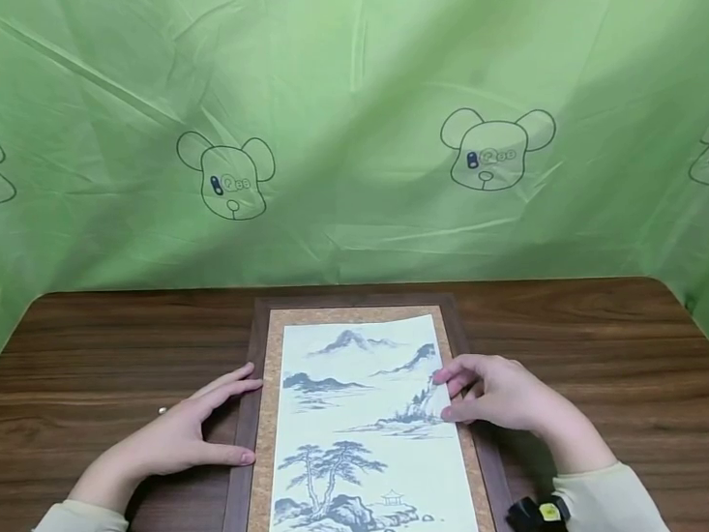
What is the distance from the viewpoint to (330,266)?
672 millimetres

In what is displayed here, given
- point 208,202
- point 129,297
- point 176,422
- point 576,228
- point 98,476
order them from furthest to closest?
1. point 129,297
2. point 576,228
3. point 208,202
4. point 176,422
5. point 98,476

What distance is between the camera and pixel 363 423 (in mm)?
525

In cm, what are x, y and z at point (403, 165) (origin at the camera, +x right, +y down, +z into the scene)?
(5.9, -13.4, 54.7)

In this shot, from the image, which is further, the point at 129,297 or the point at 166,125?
the point at 129,297

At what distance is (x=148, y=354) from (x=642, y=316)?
2.346 feet

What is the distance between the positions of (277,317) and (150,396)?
20.1cm

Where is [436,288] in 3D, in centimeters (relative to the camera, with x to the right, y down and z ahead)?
(12.4, 3.9, 68.9)

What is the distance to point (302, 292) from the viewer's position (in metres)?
0.690

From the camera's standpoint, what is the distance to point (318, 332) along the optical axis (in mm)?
625

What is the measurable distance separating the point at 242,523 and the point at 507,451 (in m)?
0.300

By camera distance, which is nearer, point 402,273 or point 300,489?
point 300,489

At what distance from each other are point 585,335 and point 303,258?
42.4 cm

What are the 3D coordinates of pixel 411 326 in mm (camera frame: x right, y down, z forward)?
(78, 93, 620)

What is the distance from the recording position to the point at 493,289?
69.8cm

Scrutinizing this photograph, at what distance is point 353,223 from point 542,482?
0.414 metres

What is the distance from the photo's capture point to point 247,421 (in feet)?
1.729

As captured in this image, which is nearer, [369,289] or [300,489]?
[300,489]

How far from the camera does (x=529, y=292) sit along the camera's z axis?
70.1 cm

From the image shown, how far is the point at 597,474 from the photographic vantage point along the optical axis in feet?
1.287

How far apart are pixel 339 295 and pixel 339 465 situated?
0.899 feet

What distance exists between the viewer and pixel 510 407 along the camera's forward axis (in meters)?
0.447

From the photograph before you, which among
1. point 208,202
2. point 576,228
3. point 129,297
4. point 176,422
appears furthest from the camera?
point 129,297
